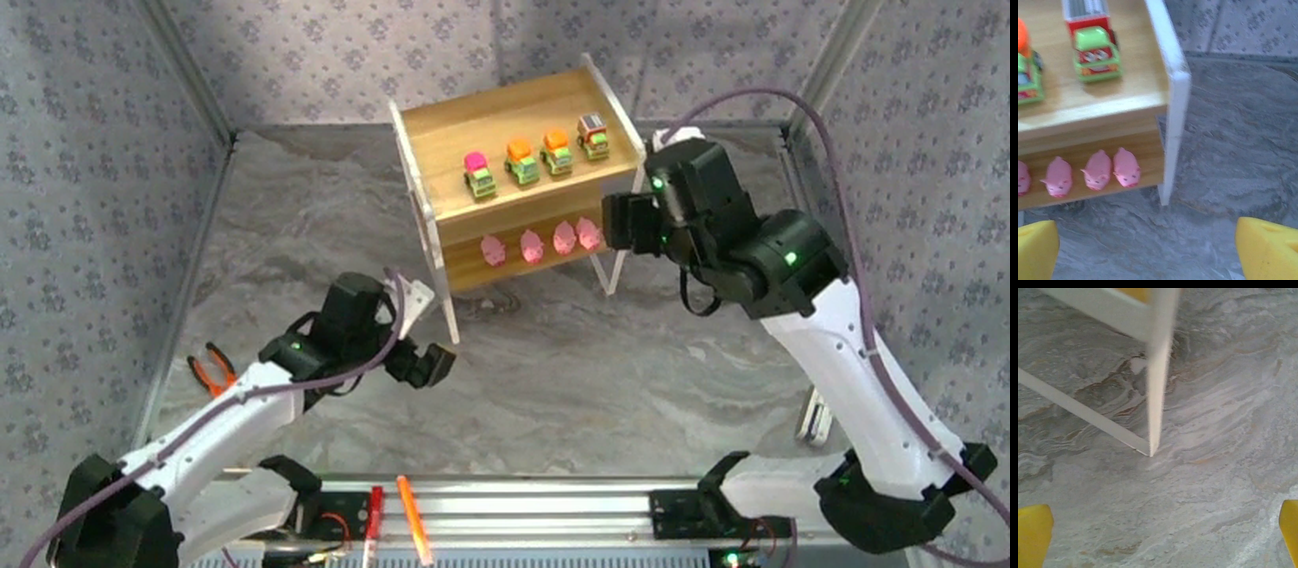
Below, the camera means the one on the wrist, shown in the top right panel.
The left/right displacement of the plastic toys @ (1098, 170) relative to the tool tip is 58 mm left.
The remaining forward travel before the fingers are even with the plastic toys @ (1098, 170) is 178 mm.
